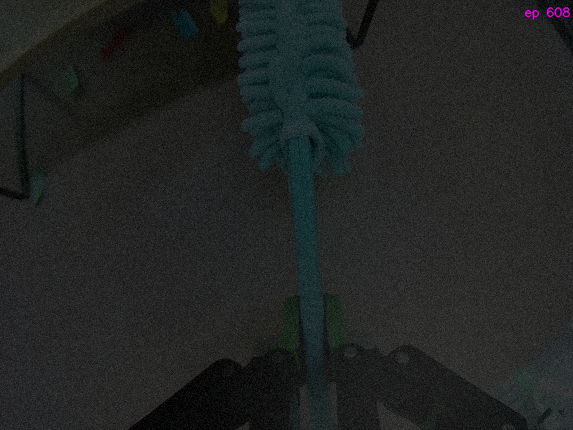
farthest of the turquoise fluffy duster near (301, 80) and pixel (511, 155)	Pixel (511, 155)
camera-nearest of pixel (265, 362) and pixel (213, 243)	Pixel (265, 362)
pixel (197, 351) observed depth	26 centimetres
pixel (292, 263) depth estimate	28 centimetres
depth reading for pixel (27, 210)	27 centimetres
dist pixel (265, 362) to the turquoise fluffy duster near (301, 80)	11 centimetres
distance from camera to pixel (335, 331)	12 centimetres
